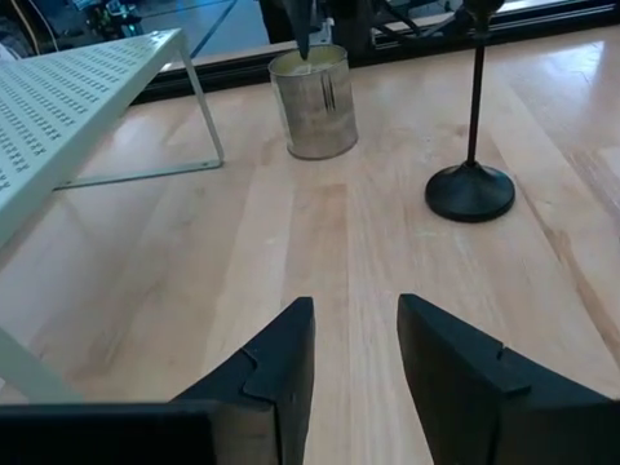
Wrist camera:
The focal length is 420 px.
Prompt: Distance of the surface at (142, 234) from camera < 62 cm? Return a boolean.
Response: true

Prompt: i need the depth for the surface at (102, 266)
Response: 36.1 cm

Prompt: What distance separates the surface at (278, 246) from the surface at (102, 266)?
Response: 15.6 cm

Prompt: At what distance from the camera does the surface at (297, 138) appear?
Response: 41.6 cm

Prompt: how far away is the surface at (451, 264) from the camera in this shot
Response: 29.0 cm

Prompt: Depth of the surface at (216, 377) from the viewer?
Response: 6.5 cm

